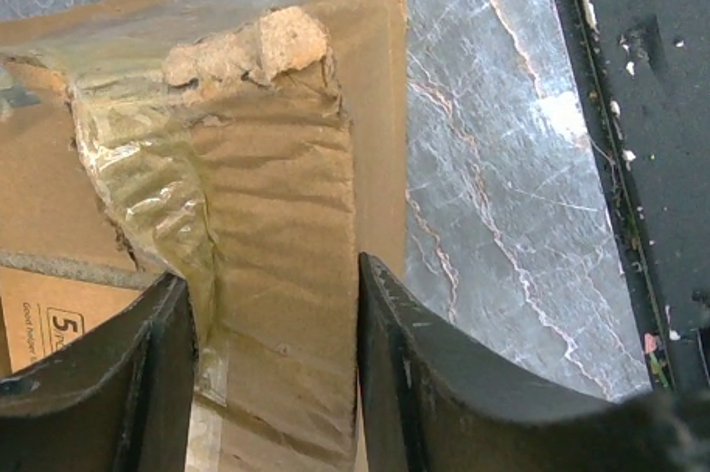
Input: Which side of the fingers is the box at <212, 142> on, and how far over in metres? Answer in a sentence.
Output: It's 0.012 meters left.
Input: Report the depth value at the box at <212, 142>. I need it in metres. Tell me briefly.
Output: About 0.114 meters from the camera.
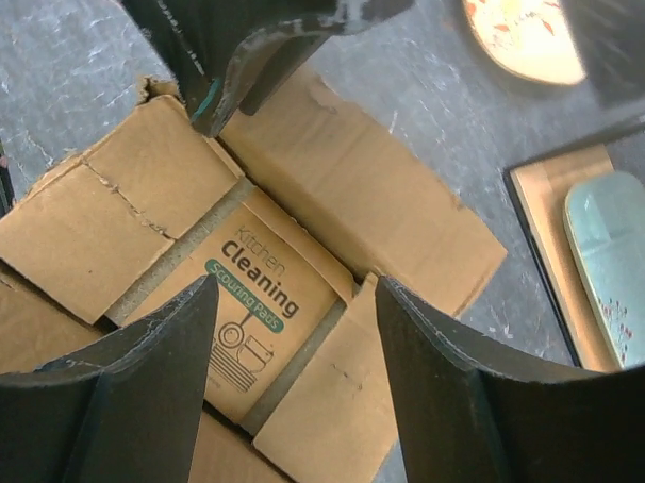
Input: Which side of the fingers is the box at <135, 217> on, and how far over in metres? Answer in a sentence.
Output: It's 0.075 meters left.
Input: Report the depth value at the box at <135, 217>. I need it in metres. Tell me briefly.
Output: About 0.191 meters from the camera.
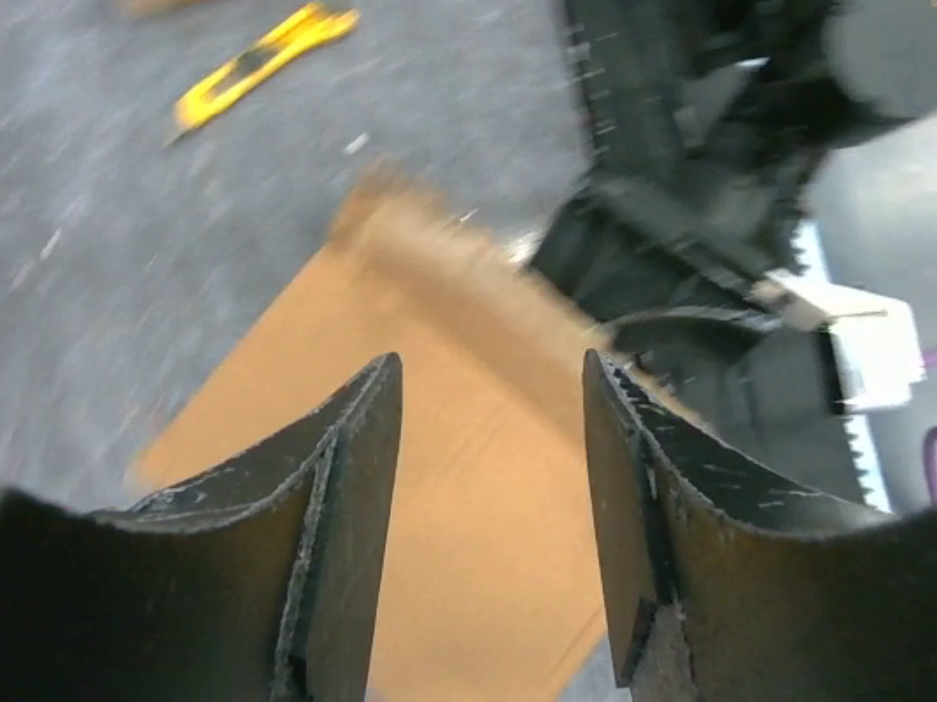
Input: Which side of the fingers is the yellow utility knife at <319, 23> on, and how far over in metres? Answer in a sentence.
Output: It's 0.119 meters left.
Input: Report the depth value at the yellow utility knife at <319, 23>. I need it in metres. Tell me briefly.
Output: About 0.463 meters from the camera.
